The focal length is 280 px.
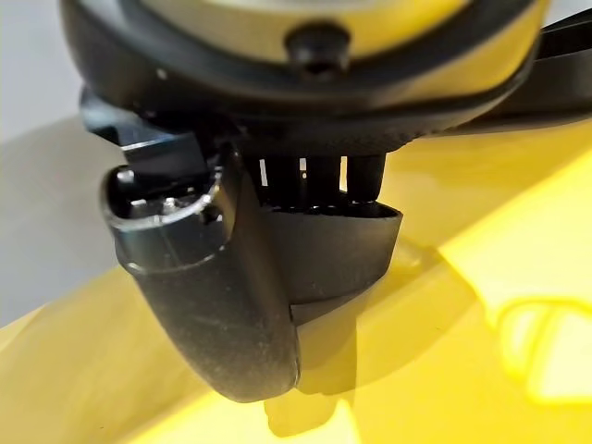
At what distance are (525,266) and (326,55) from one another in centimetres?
9.5

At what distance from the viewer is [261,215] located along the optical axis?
7.1cm

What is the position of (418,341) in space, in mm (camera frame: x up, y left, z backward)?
(-35, -39, -89)

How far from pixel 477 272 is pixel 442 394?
0.05 meters

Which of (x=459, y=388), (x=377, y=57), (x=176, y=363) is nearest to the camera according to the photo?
(x=377, y=57)

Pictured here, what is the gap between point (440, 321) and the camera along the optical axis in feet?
0.30

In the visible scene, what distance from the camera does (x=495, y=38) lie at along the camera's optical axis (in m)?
0.05

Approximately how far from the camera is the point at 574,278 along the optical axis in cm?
8.3

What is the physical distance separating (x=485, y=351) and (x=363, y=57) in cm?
8.2

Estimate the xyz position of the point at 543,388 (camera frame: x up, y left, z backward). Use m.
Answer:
(-0.037, -0.059, -0.066)

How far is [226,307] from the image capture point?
0.06 m

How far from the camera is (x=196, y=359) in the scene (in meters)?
0.07

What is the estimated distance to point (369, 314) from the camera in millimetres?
105

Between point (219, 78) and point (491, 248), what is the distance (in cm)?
11.0

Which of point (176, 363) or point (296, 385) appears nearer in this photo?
point (296, 385)

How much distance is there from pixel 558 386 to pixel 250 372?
74 mm

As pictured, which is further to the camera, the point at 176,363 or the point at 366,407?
the point at 176,363

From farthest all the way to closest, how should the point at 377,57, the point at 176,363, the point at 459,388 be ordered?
the point at 176,363 → the point at 459,388 → the point at 377,57

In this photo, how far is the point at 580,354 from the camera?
67 mm

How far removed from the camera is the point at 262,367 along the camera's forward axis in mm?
74

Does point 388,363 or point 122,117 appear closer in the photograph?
point 122,117

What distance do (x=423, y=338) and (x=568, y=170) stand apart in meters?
0.11

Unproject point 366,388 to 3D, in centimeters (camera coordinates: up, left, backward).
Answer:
(-4.8, -2.2, -8.6)
